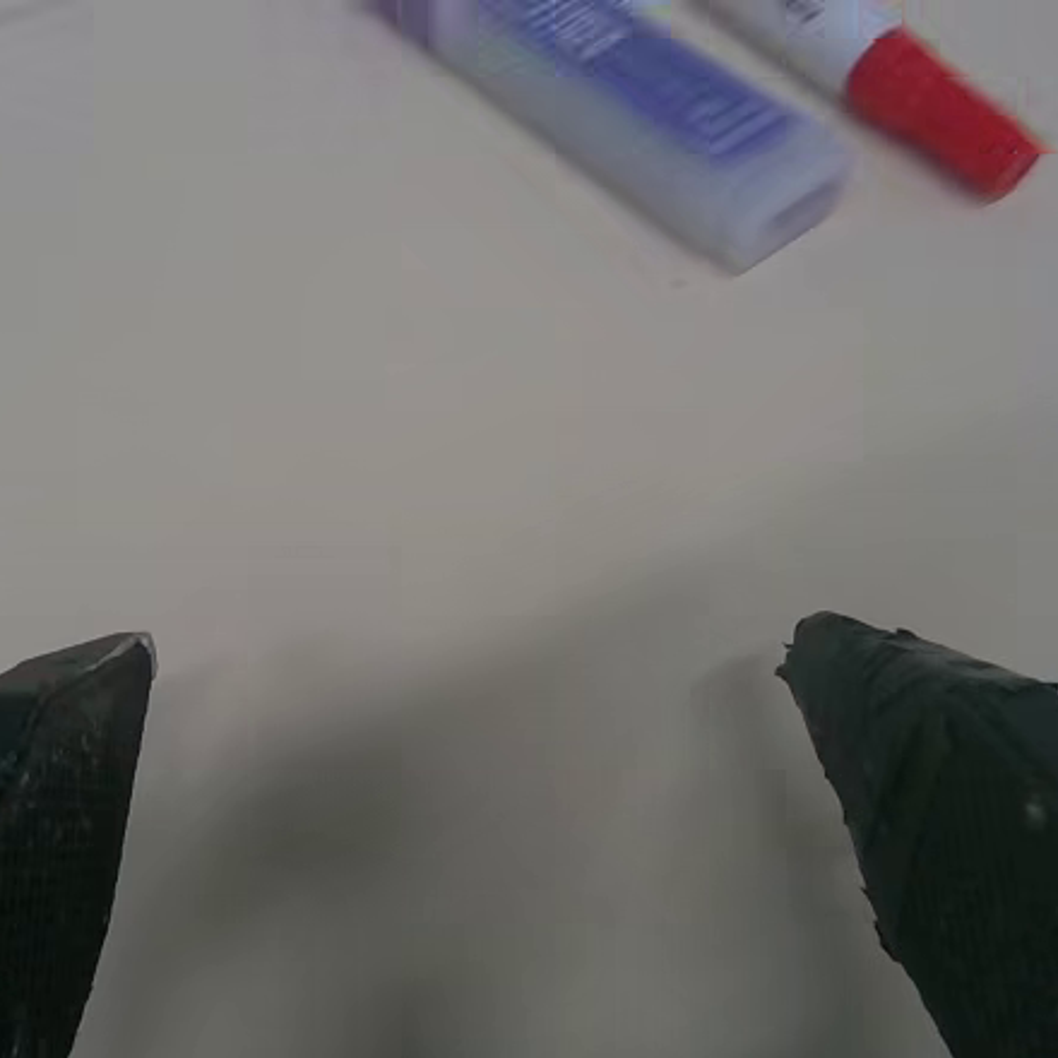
The camera sees the lid located at [907, 90] at a depth of 15.6 cm.
Tip to tip, the lid located at [907, 90] measures about 3.4 cm.
